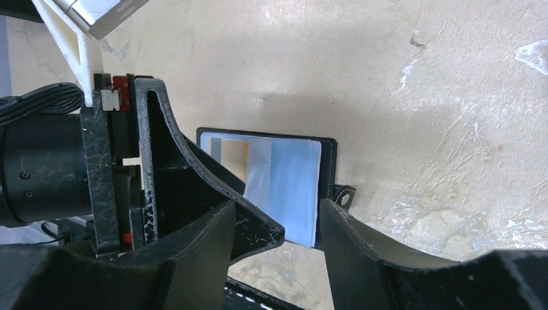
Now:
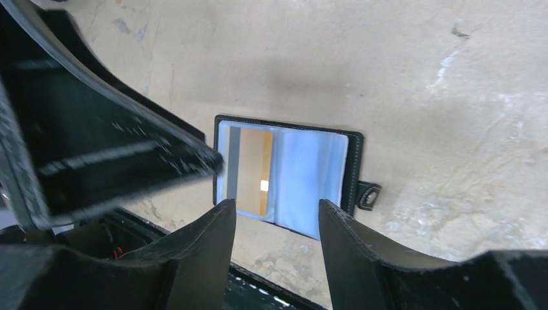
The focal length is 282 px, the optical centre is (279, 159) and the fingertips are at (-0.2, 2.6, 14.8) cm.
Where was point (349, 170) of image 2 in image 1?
[324, 174]
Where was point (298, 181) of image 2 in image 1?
[278, 187]
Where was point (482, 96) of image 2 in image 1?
[441, 100]
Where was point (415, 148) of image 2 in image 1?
[385, 151]
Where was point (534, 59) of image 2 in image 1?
[483, 65]
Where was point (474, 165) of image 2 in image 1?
[439, 164]
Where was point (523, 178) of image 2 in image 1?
[483, 174]
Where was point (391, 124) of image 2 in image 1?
[362, 129]
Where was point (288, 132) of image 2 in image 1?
[266, 140]
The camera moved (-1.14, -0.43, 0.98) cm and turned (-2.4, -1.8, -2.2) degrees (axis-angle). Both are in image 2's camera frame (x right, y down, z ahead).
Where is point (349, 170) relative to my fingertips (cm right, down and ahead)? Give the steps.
Same point in image 1: (324, 174)
Lens distortion: small
Corrected for the turn = (324, 174) rotated by (2.4, 1.8, 2.2) degrees = (333, 164)
Parallax in x = 333 - 349 = -16 px
Pixels from centre = 333 - 279 = 54 px
Depth = (focal length * move right - pixels from centre * move ahead) / parallax = (282 * (-1.14) - 54 * 0.98) / (-16) = (-321.48 - 52.92) / (-16) = -374.4 / (-16) = 23.4 cm
Right of the camera = (x - centre x) * depth / focal length = (349 - 279) * 23.4 / 282 = 5.8 cm
Down from the camera = (y - centre y) * depth / focal length = (170 - 159) * 23.4 / 282 = 0.9 cm
From the fingertips = (right, down, depth) - fingertips = (5.8, 0.9, 23.4) - (-0.2, 2.6, 14.8) = (6.0, -1.7, 8.6) cm
If I closed now, would that point be between the fingertips? no
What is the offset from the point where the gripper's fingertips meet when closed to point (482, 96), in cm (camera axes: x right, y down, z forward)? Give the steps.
Same point in image 1: (441, 100)
Lens distortion: small
Corrected for the turn = (441, 100) rotated by (2.4, 1.8, 2.2) degrees = (457, 93)
Parallax in x = 457 - 482 = -25 px
Pixels from centre = 457 - 279 = 178 px
Depth = (focal length * move right - pixels from centre * move ahead) / parallax = (282 * (-1.14) - 178 * 0.98) / (-25) = (-321.48 - 174.44) / (-25) = -495.92 / (-25) = 19.8 cm
Right of the camera ≈ 14.5 cm
Down from the camera ≈ -4.5 cm
From the fingertips = (right, down, depth) - fingertips = (14.5, -4.5, 19.8) - (-0.2, 2.6, 14.8) = (14.7, -7.1, 5.0) cm
If I closed now, would that point be between the fingertips? no
